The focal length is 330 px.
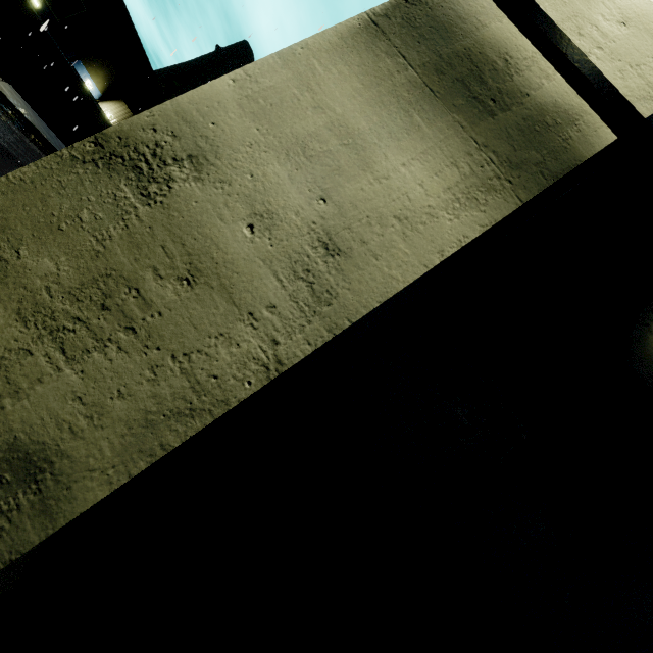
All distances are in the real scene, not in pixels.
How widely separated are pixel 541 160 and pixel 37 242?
158 cm

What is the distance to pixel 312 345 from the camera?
0.91m

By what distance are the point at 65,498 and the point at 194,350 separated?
441 mm

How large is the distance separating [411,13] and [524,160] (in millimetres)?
695

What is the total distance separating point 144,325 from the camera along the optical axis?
2.85 ft

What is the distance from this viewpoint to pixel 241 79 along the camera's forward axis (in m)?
1.06

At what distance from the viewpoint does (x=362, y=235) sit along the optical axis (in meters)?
0.99

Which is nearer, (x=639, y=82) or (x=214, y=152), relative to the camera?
(x=214, y=152)

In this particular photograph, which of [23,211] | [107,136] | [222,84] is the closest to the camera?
[23,211]

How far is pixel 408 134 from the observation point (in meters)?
1.09

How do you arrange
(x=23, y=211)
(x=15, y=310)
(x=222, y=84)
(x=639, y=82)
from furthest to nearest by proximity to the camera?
(x=639, y=82) → (x=222, y=84) → (x=23, y=211) → (x=15, y=310)

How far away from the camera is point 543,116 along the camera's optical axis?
116 cm

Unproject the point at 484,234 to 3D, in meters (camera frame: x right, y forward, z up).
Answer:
(0.50, 1.04, 0.30)

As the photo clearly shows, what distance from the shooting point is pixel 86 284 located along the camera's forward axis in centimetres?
88

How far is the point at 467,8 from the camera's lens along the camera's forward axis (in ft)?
4.06

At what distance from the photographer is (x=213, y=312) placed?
2.94 ft

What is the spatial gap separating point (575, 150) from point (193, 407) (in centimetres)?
150

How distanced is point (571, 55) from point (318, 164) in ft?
3.37

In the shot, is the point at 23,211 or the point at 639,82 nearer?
the point at 23,211

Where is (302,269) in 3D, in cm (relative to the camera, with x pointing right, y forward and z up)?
(-7, 95, 16)

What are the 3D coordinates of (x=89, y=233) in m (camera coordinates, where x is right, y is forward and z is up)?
(-0.66, 0.91, 0.26)

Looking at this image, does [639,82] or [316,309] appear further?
[639,82]

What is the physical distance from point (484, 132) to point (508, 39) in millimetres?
446
